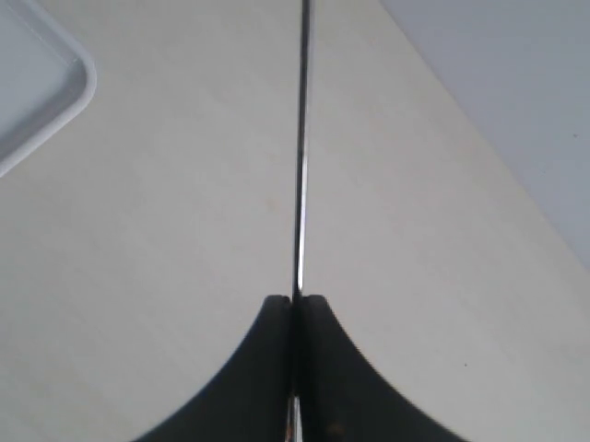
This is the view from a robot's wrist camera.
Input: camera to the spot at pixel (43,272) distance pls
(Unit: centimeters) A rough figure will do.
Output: 28cm
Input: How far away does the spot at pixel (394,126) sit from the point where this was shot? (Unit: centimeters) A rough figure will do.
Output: 43cm
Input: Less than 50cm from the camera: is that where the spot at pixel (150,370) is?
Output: Yes
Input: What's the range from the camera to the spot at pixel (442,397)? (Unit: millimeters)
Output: 402mm
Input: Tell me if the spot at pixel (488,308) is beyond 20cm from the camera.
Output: Yes
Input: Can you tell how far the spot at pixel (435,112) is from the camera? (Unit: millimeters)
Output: 461mm
